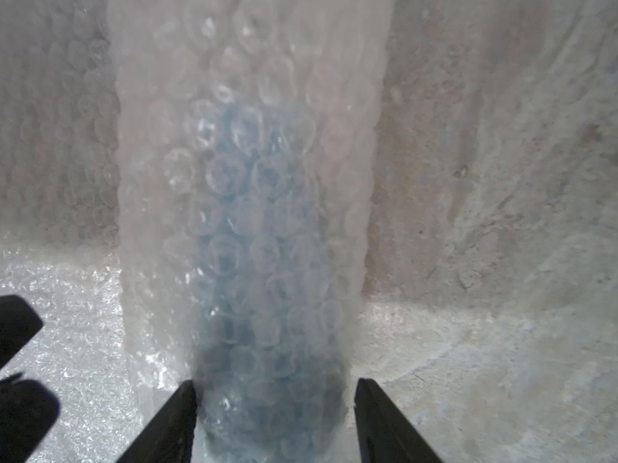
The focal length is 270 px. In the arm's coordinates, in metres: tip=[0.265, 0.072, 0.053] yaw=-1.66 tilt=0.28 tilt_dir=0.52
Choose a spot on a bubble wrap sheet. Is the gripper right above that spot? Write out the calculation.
Bubble wrap sheet: pixel (114, 74)
Spot straight below the gripper: (293, 321)
Offset right in the picture ≈ -0.082 m
Offset up in the picture ≈ 0.109 m
Picture right, in the arm's axes = (cos(yaw), sin(yaw)) = (cos(-1.66), sin(-1.66)) = (-0.089, -0.996)
Picture up, in the arm's axes = (-sin(yaw), cos(yaw)) = (0.996, -0.089)
Move = offset right × picture right + offset up × picture up = -0.082 × (-0.089, -0.996) + 0.109 × (0.996, -0.089) = (0.116, 0.072) m
Goal = tip + move = (0.265, 0.072) + (0.116, 0.072) = (0.381, 0.144) m
Length of the move = √(0.116² + 0.072²) = 0.137 m
Lined up (within 0.02 m)? 0.137 ≥ 0.02, so no
